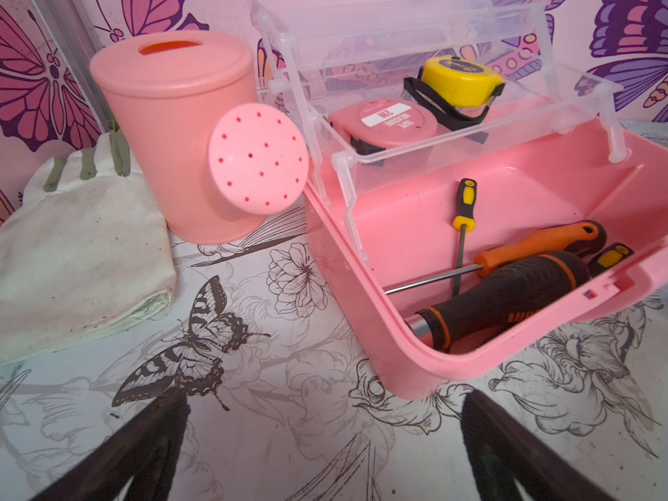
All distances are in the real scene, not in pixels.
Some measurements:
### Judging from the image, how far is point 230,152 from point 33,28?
About 37.8 centimetres.

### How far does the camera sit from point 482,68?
About 21.7 centimetres.

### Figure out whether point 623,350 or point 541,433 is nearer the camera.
Point 541,433.

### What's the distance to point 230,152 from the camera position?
About 11.3 centimetres.

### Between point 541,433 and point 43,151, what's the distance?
About 49.6 centimetres.

